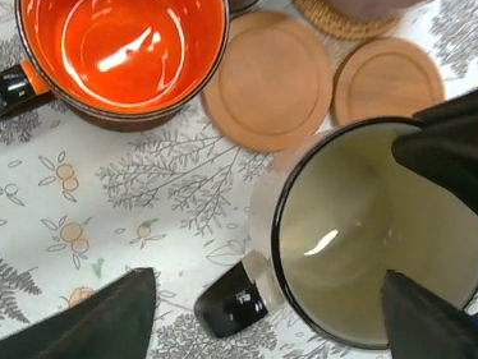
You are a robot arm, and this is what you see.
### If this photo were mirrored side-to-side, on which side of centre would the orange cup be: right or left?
right

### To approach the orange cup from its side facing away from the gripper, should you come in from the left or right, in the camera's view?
left

